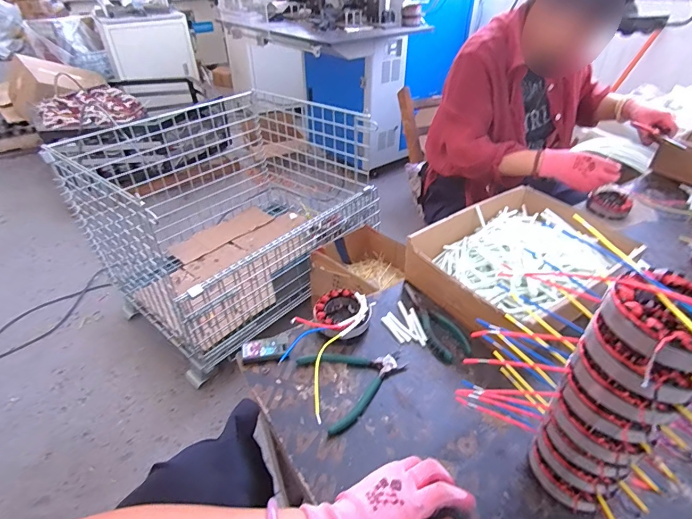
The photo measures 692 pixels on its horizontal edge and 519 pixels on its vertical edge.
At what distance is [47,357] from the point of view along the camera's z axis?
128.6 centimetres

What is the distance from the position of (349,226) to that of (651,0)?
4.623 feet

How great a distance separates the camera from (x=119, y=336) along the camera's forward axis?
135.6cm

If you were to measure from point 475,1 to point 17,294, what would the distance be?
251.0cm

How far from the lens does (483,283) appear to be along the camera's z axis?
65.1 centimetres

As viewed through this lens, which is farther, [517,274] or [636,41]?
[636,41]

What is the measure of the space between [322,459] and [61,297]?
1.519 meters

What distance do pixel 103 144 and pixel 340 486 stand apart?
1403 millimetres

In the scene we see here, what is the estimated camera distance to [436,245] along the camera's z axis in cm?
70.1

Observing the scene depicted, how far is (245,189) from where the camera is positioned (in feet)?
5.702

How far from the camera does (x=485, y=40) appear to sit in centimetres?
90.7

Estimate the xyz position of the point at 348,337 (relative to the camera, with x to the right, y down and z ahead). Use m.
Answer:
(0.004, 0.118, 0.591)

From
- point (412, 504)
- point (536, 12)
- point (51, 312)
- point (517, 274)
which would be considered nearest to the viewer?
point (412, 504)

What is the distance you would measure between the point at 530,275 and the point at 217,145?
133.0 cm

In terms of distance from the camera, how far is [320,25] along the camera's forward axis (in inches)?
64.10

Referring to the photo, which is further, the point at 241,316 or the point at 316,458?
the point at 241,316

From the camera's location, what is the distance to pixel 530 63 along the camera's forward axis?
94.4 cm

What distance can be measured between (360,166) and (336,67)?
0.989m

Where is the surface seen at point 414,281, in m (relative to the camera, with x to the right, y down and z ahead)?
(0.118, 0.038, 0.673)

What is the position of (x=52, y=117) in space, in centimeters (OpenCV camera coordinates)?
(-156.5, -75.7, 209.2)

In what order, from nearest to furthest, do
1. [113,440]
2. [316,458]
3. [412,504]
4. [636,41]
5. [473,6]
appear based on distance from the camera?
[412,504]
[316,458]
[113,440]
[636,41]
[473,6]

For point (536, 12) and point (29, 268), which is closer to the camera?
point (536, 12)

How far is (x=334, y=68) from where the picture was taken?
2.091m
